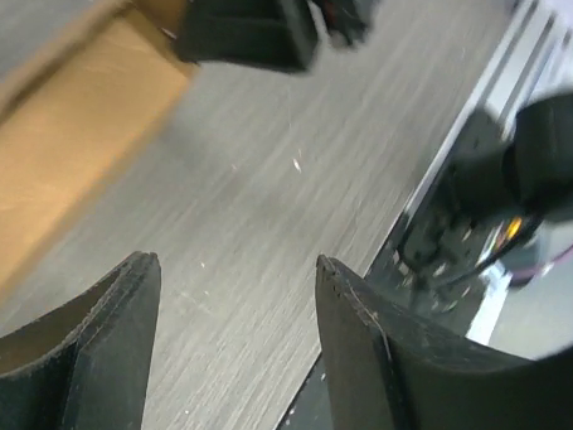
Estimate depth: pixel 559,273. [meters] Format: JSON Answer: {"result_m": 0.512}
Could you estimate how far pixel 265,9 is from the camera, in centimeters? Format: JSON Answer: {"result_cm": 20.1}
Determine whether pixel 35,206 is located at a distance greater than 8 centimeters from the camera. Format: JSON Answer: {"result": true}
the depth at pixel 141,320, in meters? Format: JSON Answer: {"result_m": 0.122}
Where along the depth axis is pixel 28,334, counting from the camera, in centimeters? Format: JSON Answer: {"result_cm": 8.4}
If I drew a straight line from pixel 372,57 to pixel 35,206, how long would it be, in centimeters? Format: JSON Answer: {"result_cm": 34.3}
